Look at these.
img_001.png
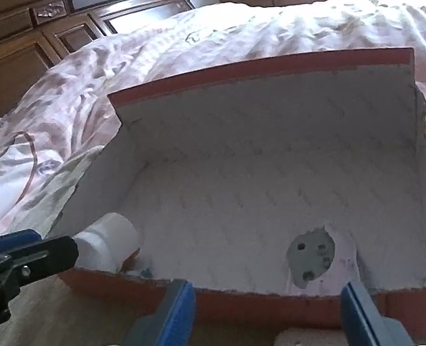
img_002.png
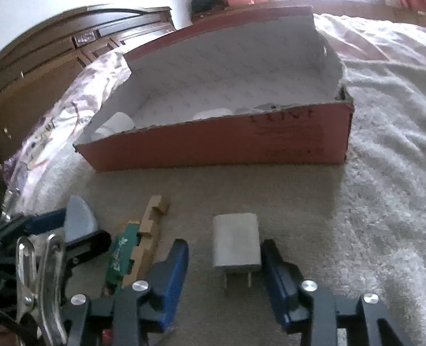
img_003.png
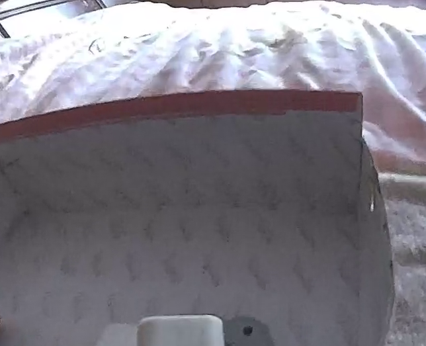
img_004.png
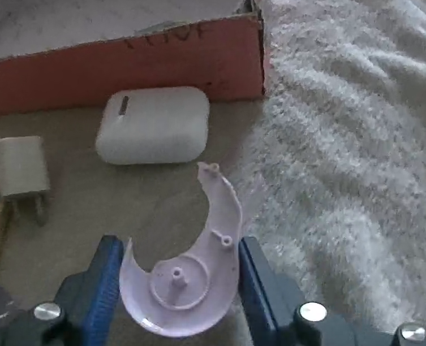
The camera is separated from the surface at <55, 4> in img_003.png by 1536mm.
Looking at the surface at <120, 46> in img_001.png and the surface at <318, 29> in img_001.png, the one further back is the surface at <120, 46> in img_001.png.
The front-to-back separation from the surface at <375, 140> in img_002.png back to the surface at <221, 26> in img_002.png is 82mm.
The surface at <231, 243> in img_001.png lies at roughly 237mm from the camera.
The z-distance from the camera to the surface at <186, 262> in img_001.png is 240mm.
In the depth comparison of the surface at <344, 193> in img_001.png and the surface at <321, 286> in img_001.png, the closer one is the surface at <321, 286> in img_001.png.
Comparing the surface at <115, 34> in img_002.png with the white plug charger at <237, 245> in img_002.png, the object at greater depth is the surface at <115, 34> in img_002.png.
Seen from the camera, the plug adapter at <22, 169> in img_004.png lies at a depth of 150mm.
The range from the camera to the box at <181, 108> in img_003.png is 237mm.
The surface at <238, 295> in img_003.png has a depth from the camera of 216mm.
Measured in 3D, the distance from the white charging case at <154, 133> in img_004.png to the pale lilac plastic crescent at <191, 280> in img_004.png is 73mm.
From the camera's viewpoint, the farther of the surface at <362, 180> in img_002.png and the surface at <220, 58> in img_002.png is the surface at <220, 58> in img_002.png.
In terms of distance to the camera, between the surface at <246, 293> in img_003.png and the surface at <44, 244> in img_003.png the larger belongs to the surface at <44, 244> in img_003.png.
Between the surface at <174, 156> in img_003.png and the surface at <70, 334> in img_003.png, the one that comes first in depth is the surface at <70, 334> in img_003.png.
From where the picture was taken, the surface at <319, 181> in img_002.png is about 134mm away.
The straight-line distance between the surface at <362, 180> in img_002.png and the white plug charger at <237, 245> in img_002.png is 99mm.
